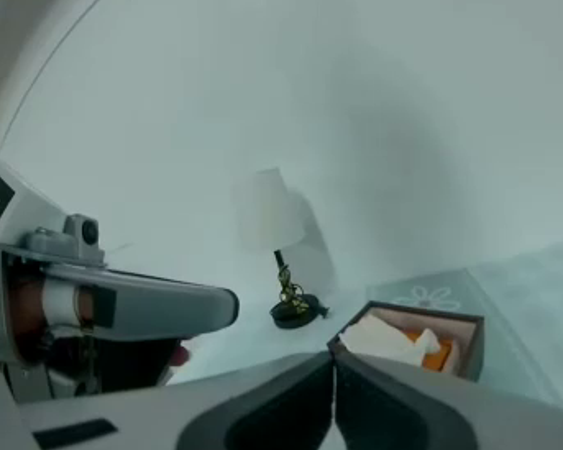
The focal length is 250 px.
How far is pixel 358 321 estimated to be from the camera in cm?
37.9

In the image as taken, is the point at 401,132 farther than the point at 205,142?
No

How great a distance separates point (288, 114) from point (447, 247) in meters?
0.543

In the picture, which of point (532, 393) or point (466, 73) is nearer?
point (532, 393)

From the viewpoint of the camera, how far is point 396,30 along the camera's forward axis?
0.464 metres

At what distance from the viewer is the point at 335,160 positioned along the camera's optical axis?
0.599 m

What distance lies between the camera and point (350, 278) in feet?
2.184

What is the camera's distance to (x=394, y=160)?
1.795 ft

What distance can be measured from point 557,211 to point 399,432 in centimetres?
77.5

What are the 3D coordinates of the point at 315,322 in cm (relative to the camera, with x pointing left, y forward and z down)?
(-7.8, 57.9, 23.9)

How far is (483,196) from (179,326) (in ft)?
2.191

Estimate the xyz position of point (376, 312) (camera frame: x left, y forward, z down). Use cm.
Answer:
(-16.2, 39.7, 15.6)

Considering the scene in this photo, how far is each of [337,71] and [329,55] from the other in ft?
0.161

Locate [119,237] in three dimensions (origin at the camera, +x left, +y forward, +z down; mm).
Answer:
(668, 970, 48)

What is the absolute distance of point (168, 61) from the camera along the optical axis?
0.700m

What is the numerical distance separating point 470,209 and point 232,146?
0.659m

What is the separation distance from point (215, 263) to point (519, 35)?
1089 millimetres

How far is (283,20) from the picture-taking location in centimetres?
55.2

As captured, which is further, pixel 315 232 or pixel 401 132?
pixel 315 232

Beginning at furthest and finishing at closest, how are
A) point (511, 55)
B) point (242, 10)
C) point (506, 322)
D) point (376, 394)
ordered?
point (242, 10), point (511, 55), point (506, 322), point (376, 394)

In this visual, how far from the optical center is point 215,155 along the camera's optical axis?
2.345 feet

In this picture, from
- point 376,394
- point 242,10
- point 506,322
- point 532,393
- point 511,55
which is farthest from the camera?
point 242,10

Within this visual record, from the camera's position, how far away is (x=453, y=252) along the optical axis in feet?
1.787
